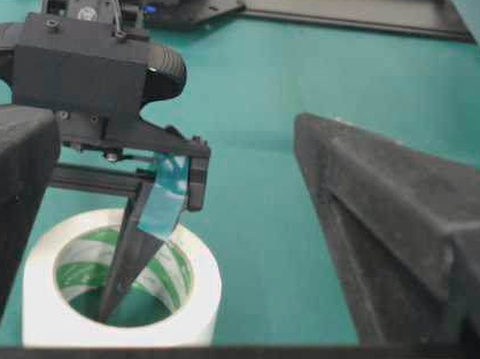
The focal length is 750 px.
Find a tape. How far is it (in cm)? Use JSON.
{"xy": [69, 260], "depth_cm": 41.2}
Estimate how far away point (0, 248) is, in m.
0.128
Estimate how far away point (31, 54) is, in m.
0.321
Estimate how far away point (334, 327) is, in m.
0.453
